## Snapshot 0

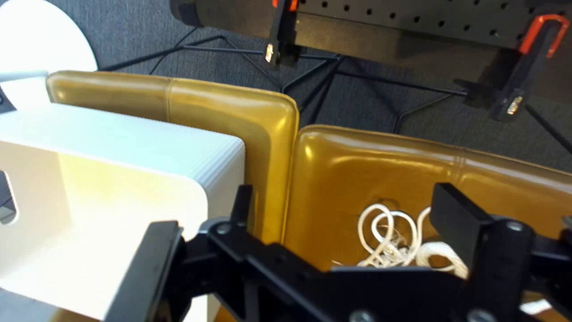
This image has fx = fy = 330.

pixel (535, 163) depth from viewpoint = 110.1 centimetres
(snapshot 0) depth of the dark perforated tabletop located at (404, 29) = 37.9 centimetres
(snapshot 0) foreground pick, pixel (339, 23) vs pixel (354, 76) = pixel (339, 23)
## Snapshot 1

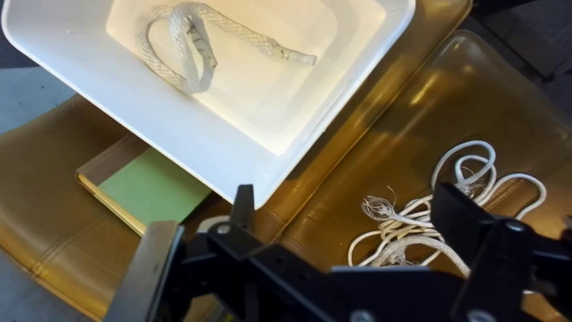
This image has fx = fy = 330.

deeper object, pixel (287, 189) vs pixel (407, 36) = pixel (287, 189)
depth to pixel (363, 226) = 53.7 centimetres
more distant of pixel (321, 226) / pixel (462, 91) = pixel (321, 226)
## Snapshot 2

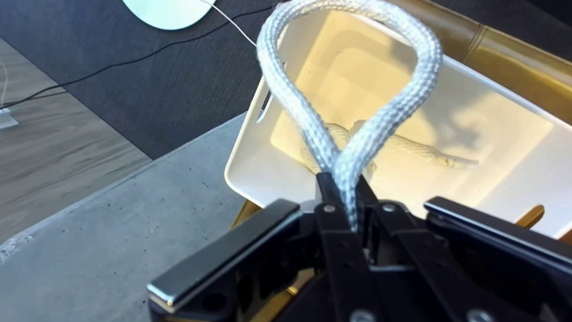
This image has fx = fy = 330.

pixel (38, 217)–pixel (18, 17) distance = 121.8 centimetres
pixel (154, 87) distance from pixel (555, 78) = 154.9 centimetres
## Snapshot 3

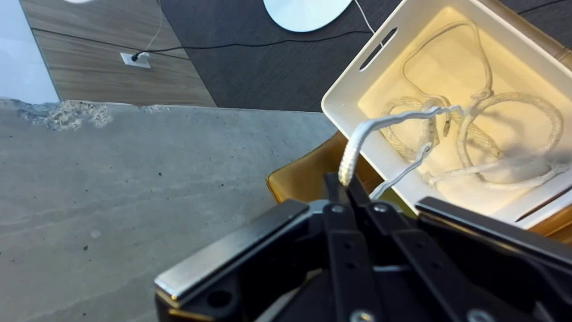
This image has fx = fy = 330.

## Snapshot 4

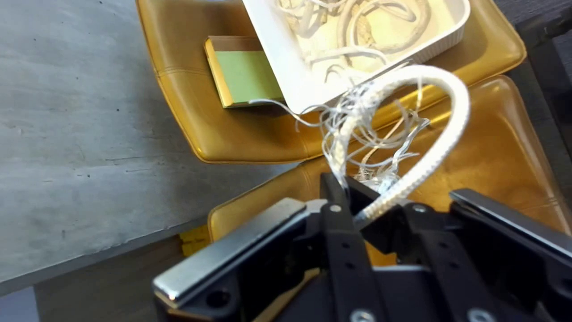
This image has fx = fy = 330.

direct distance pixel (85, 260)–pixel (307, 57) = 55.5 centimetres
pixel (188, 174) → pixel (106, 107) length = 22.3 centimetres
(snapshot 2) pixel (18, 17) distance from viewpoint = 174.8 centimetres
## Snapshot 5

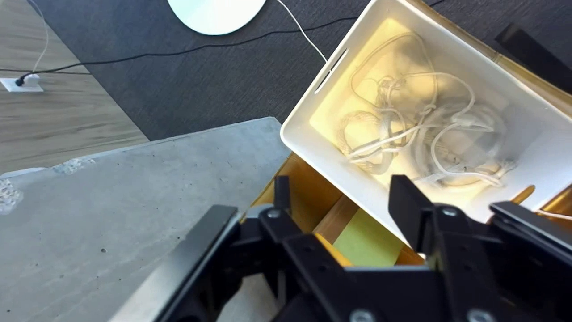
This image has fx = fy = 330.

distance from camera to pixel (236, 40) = 155.9 centimetres
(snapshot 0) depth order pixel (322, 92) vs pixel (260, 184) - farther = pixel (322, 92)
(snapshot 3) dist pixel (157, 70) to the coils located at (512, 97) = 174.6 centimetres
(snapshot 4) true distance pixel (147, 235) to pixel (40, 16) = 42.0 centimetres
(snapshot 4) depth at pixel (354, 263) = 8.7 centimetres
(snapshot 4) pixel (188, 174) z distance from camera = 76.2 centimetres
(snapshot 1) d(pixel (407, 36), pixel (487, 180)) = 23.6 centimetres
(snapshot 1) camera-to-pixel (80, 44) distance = 45.7 centimetres
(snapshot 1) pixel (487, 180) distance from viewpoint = 47.2 centimetres
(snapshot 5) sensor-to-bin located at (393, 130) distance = 67.2 centimetres
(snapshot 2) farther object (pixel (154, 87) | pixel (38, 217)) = pixel (154, 87)
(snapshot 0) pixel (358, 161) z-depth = 47.0 centimetres
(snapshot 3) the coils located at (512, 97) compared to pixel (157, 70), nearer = the coils located at (512, 97)
